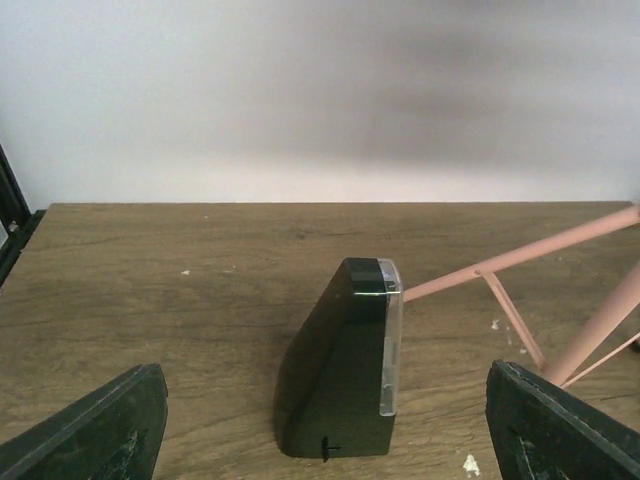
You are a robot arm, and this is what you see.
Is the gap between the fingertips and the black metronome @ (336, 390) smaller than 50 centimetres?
Yes

